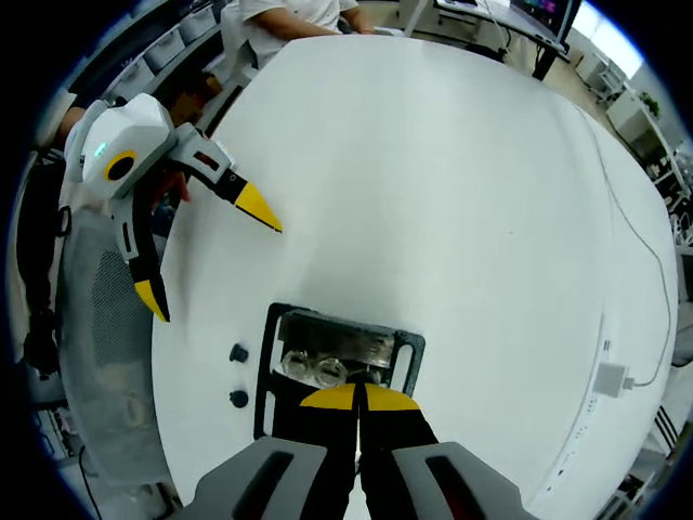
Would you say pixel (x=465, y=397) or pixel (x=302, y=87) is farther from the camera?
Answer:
Pixel (x=302, y=87)
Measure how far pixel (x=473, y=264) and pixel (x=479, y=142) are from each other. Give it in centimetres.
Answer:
14.9 cm
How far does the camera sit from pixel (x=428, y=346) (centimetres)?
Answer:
18.2 cm
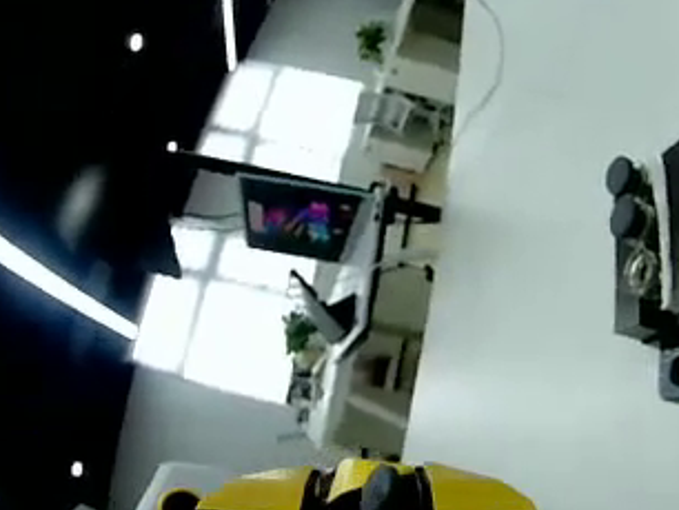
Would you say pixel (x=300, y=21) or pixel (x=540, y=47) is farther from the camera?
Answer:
Pixel (x=300, y=21)
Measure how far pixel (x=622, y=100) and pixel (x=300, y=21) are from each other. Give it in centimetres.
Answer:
560.8 cm
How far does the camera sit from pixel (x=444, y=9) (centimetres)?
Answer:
394.1 cm
